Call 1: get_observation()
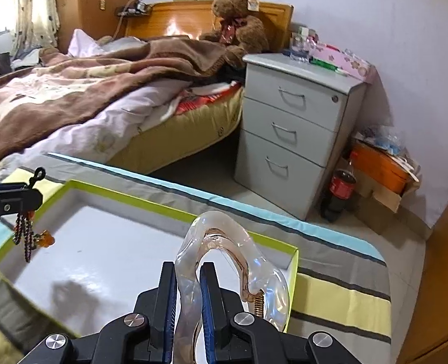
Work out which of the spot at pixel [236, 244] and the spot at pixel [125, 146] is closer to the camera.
spot at pixel [236, 244]
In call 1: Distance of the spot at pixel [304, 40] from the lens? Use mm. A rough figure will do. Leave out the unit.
983
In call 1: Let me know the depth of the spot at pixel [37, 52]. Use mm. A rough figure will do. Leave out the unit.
1714
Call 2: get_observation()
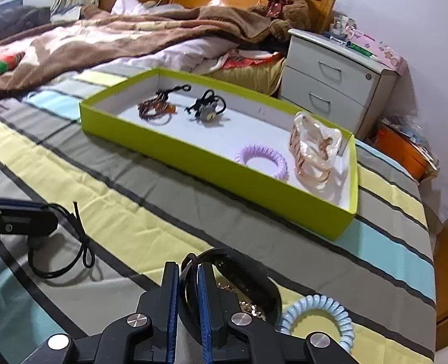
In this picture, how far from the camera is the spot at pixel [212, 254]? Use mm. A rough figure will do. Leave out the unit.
143
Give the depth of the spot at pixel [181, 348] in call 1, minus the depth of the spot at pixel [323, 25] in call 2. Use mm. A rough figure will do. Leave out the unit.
-980
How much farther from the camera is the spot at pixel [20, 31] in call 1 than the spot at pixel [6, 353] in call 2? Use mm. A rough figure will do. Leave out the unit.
1470
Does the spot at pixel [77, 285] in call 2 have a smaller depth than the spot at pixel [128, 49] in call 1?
Yes
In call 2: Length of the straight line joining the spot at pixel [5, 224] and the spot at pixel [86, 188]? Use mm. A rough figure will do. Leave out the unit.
87
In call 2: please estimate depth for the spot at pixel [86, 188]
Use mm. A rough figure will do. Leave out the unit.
187
